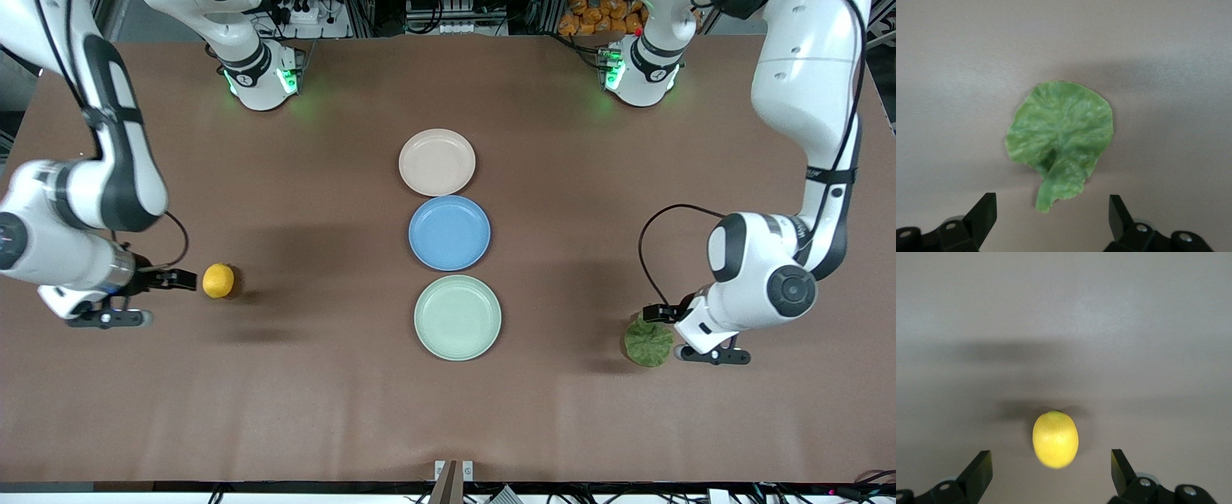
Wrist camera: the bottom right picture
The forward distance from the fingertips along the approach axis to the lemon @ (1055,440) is 10.3 cm.
